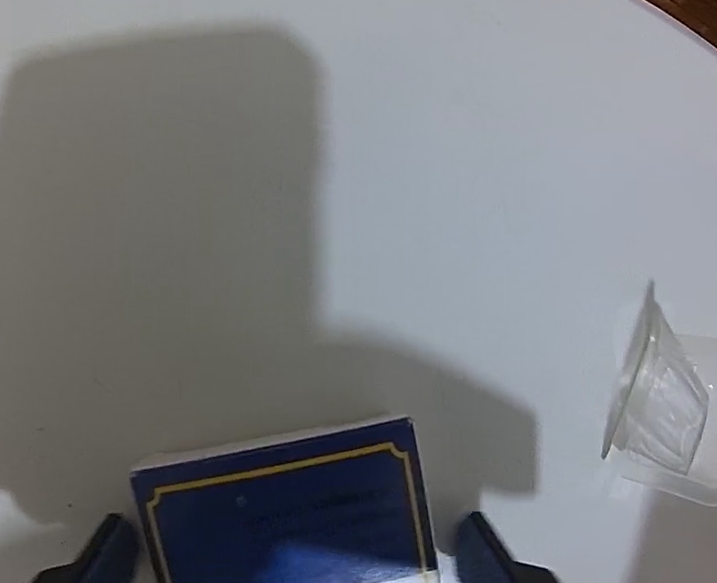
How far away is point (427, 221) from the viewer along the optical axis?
0.420 ft

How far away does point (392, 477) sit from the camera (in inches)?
3.71

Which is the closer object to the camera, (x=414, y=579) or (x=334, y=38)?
(x=414, y=579)

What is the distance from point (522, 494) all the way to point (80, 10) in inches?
7.74

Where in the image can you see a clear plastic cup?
[679,401]

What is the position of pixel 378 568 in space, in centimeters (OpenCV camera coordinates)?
(0.5, 5.5, 9.0)

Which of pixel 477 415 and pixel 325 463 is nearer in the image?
pixel 325 463

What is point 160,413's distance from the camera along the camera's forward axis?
10.9 cm

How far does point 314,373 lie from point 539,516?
0.071m

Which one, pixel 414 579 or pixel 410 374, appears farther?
pixel 410 374

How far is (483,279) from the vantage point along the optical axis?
0.418ft

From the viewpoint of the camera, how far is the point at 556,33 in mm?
151

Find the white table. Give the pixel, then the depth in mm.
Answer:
(217,163), 123 mm

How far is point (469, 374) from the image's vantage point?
0.122 meters

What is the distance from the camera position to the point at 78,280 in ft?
0.367

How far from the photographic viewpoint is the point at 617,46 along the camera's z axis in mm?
156

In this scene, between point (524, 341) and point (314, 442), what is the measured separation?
6.3cm

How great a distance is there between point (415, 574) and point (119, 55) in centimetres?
15.7

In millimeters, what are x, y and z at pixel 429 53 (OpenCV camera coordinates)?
(23, -73, 140)
